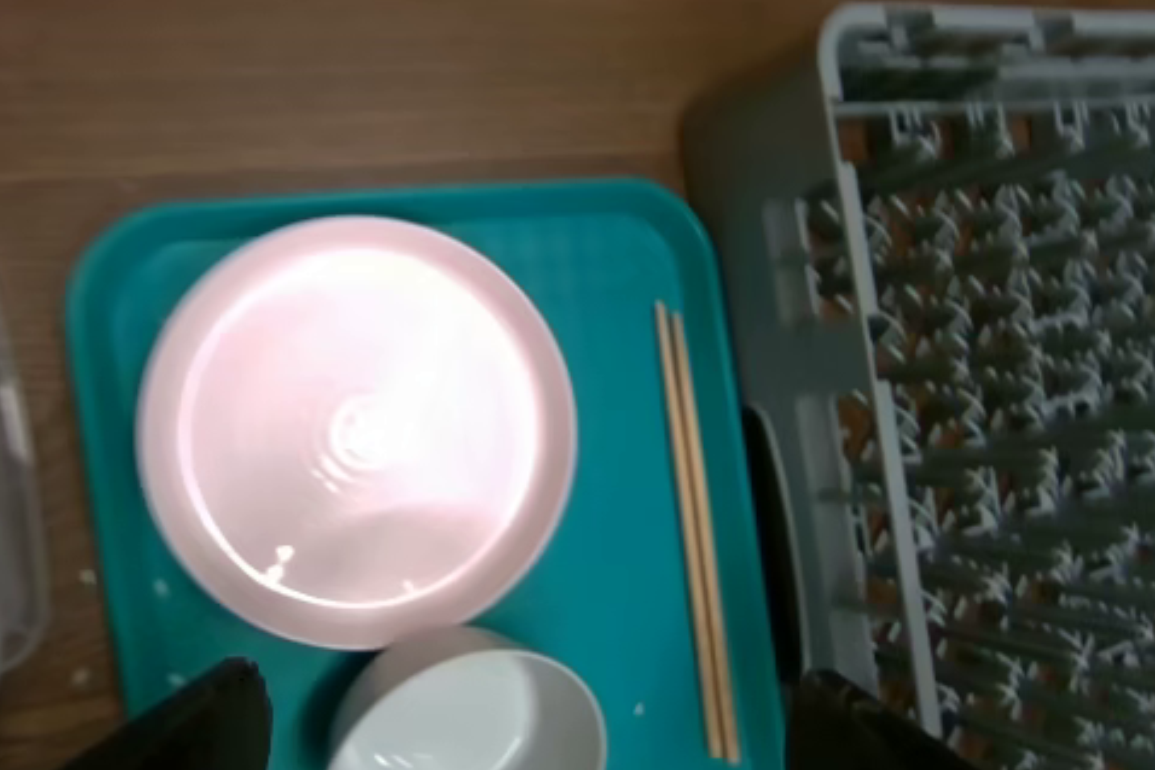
> Toward the teal tray at column 595, row 242: must the white bowl at column 361, row 418 shift left or right in the frame?
Right.
> Is the white bowl at column 361, row 418 broader than 100 mm?
Yep.
> To land on the white bowl at column 361, row 418, should the teal tray at column 595, row 242 move up or down on screen?
Down.
